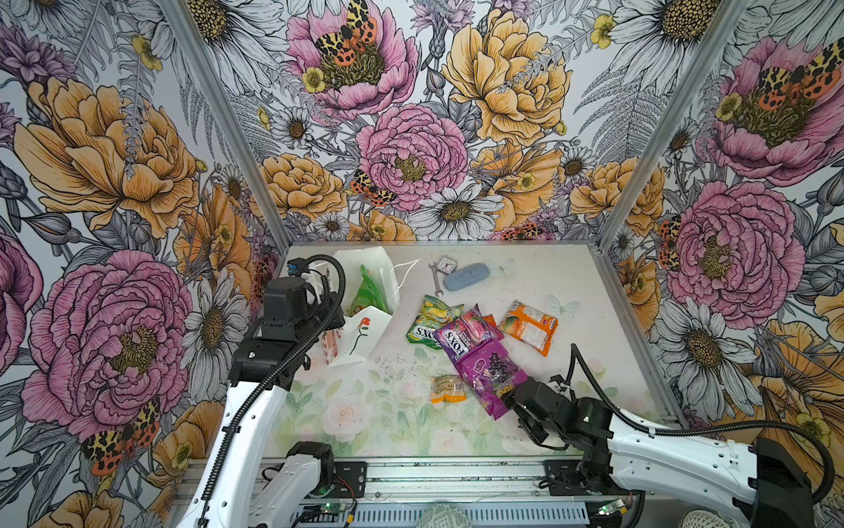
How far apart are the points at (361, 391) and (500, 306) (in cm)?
48.7
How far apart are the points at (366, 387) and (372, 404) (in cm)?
4.8
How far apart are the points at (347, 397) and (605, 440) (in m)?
0.602
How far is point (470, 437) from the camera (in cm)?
81.7
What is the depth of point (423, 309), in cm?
101.1
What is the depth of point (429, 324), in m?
0.976
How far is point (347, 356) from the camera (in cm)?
88.5
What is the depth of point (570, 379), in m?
0.754
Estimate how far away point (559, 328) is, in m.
1.008
